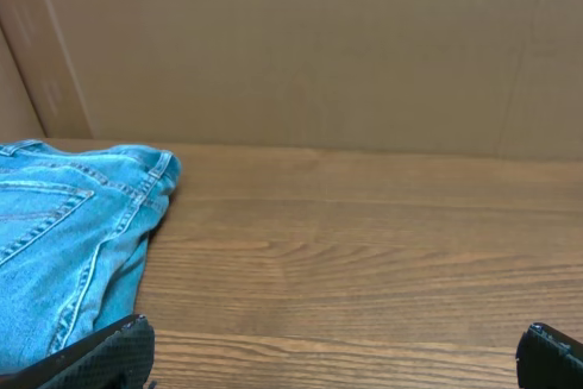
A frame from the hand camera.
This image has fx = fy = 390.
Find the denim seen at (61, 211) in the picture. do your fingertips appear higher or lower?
Lower
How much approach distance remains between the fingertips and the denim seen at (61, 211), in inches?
~9.0 inches
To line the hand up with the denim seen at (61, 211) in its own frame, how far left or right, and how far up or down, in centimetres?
Left by 24.5 centimetres, down by 8.5 centimetres
